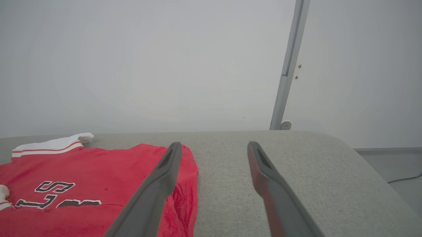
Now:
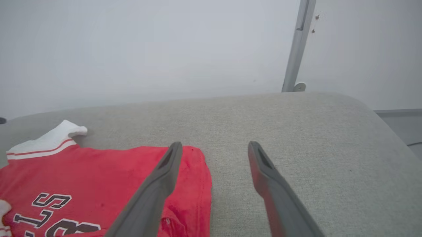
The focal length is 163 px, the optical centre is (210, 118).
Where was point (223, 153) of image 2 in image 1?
[215, 191]
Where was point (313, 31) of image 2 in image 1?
[296, 77]
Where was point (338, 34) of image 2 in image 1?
[318, 81]
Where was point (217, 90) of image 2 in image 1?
[209, 124]
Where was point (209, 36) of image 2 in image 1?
[204, 75]
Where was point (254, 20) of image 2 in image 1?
[245, 65]
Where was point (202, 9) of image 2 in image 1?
[200, 52]
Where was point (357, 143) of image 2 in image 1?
[344, 184]
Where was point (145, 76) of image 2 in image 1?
[138, 107]
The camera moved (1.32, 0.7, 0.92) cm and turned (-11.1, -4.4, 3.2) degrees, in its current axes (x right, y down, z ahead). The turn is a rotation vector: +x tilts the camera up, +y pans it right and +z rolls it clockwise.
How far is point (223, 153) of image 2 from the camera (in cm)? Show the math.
Match in image 1: (215, 191)
Lens distortion: small
Without the rotation = (215, 191) rotated by (11.1, 4.4, -3.2) degrees = (230, 155)
Parallax in x = 230 - 223 = 7 px, too small to triangulate
Estimated depth ≈ 27.9 cm
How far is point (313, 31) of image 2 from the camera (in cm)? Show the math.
Match in image 1: (296, 77)
Lens distortion: small
Without the rotation = (296, 77) rotated by (11.1, 4.4, -3.2) degrees = (317, 32)
Parallax in x = 317 - 313 = 4 px, too small to triangulate
Estimated depth ≈ 53.0 cm
